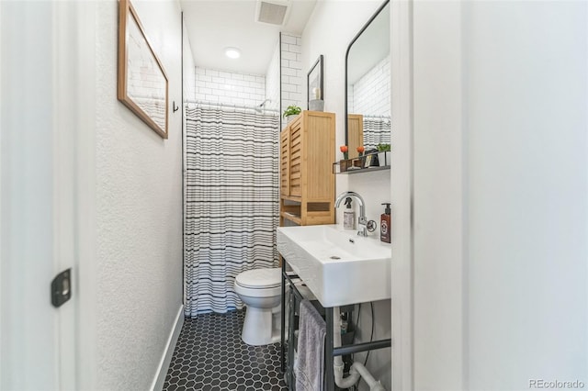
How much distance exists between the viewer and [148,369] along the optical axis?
1222 mm

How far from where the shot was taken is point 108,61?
0.79 metres

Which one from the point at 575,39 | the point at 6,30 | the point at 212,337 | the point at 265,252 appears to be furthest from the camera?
the point at 265,252

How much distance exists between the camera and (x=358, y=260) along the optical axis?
0.88 m

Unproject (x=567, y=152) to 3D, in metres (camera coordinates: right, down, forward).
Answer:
(0.36, -0.06, 0.33)

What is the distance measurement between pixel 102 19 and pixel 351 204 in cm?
140

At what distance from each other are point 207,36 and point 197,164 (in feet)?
4.45

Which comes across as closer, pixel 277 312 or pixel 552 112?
pixel 552 112

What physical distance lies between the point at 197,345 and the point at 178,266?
619 millimetres

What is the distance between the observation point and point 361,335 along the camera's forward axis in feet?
4.73

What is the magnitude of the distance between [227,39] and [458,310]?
2.97 metres

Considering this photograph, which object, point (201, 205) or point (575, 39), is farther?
point (201, 205)

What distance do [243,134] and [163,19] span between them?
0.99m

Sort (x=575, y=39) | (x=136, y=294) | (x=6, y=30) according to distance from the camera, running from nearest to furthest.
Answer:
1. (x=575, y=39)
2. (x=6, y=30)
3. (x=136, y=294)

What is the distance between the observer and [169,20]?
1.74m

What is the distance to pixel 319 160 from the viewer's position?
1779 millimetres

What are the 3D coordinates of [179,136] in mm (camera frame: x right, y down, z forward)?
(-968, -502, 2143)

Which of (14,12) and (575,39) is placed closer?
(575,39)

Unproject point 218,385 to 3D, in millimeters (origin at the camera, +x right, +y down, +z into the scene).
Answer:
(-441, 1109, 1473)

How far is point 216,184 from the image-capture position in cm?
229

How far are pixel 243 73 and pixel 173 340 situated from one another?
3.00 meters

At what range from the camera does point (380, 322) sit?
4.14 ft

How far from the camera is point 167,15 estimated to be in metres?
1.68
